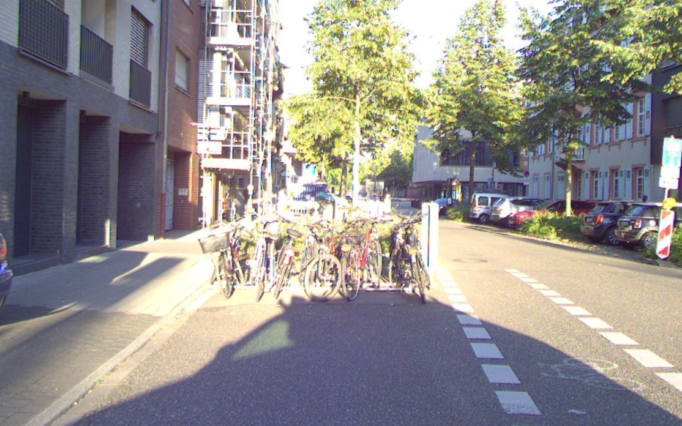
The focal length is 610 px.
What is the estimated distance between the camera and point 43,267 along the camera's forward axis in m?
10.0

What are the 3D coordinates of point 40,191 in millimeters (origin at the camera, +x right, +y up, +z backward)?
(-5443, 372, -10749)

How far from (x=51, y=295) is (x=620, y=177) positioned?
31.9 meters

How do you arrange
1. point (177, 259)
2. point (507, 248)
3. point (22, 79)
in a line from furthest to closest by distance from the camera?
1. point (507, 248)
2. point (177, 259)
3. point (22, 79)

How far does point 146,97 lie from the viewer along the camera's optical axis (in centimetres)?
1551

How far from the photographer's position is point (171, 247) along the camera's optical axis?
1425cm

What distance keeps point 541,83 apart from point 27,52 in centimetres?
2023

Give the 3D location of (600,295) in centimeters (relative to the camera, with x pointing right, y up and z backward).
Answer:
(367, -112, -887)

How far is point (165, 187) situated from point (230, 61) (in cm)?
663

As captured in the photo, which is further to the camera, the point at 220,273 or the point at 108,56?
the point at 108,56

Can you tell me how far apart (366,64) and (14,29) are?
22.6 ft

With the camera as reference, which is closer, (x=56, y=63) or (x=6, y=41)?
(x=6, y=41)

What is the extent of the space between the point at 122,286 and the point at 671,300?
300 inches

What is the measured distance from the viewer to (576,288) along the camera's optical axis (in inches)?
376

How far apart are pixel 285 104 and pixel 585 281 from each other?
22.6 feet

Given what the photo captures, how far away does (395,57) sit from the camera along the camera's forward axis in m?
13.1

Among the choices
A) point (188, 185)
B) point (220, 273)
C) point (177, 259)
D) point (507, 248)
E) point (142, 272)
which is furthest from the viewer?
point (188, 185)

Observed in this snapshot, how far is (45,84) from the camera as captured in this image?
9838 mm

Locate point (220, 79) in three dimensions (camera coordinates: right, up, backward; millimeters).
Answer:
(-5147, 5452, -25344)

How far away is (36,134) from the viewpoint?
10678 millimetres

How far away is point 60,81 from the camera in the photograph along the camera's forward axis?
10.4 m

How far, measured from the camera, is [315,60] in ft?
43.6

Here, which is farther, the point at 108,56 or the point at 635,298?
the point at 108,56
